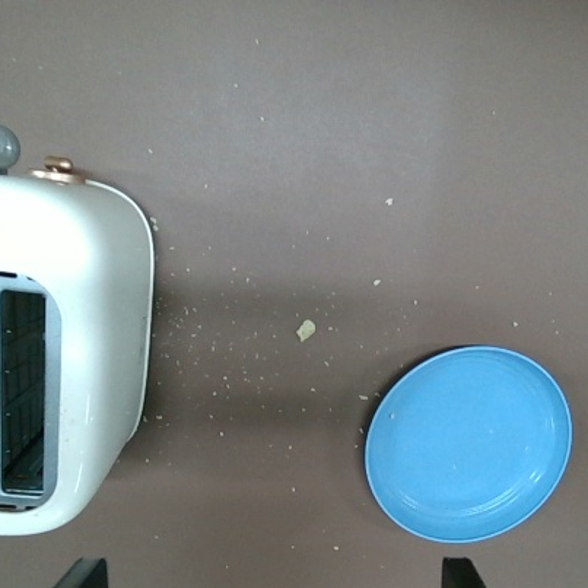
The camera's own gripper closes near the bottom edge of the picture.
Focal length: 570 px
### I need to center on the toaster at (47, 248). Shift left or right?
left

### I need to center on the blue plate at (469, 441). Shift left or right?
right

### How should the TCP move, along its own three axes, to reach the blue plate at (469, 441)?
right by 6.3 inches, down by 2.1 inches and forward by 14.8 inches

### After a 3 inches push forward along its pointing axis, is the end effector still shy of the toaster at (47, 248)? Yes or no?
yes

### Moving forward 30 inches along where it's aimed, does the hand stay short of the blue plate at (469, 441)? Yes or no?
no

